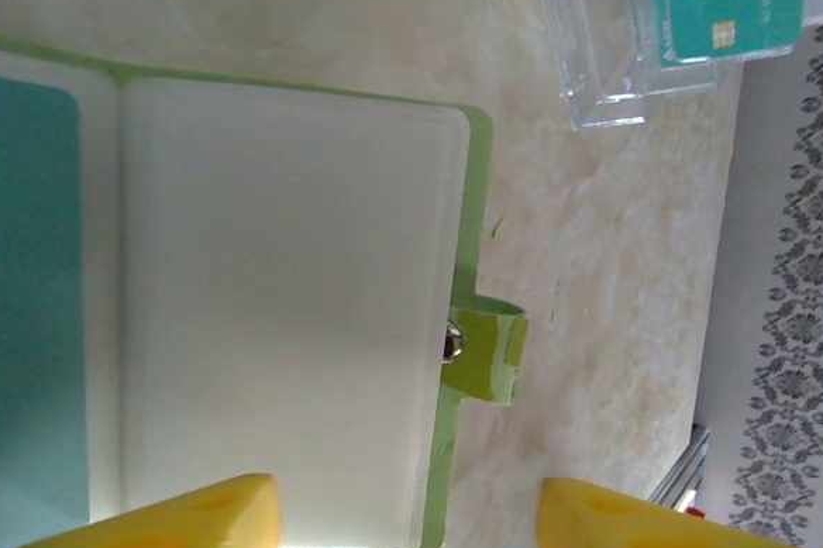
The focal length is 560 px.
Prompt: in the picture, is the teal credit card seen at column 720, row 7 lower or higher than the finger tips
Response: higher

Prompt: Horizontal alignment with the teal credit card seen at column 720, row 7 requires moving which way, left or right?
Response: right

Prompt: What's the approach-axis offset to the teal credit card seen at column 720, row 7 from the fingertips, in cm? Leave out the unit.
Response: 18.9

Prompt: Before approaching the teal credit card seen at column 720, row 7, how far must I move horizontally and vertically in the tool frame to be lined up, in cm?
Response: right 12.9 / up 8.2

